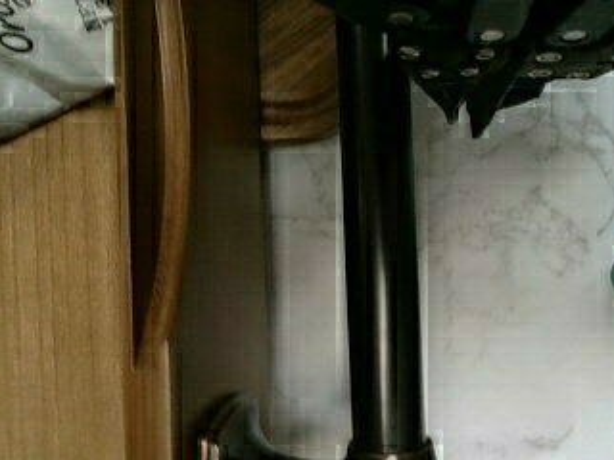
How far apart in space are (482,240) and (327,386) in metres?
0.090

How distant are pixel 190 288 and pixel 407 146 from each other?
0.242ft

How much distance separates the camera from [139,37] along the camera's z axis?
0.158 m

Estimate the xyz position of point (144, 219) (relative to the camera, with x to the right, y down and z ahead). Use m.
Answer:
(-0.041, -0.003, 0.155)

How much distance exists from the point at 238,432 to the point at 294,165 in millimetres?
122

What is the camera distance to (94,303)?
9.44 inches

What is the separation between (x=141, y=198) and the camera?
6.05 inches

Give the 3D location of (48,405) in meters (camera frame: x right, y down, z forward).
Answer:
(-0.101, 0.069, 0.242)

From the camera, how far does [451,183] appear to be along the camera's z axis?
0.805 feet

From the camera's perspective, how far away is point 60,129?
24.2 cm

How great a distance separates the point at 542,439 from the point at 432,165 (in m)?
0.122

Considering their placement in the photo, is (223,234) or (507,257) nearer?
(223,234)

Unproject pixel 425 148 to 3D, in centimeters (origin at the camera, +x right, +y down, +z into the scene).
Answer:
(5.0, -3.5, 24.8)

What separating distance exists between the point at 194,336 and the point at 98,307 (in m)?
0.089

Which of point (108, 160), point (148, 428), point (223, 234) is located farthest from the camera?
point (108, 160)

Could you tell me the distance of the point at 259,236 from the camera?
0.239 meters

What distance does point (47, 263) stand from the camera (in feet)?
0.798

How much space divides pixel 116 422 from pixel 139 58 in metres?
0.147

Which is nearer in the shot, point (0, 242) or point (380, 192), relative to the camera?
point (380, 192)

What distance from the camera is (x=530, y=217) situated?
23.9 cm

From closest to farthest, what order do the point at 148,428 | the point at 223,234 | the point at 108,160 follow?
the point at 148,428, the point at 223,234, the point at 108,160

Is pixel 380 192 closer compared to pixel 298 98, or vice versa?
pixel 380 192

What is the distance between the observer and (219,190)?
0.193 m
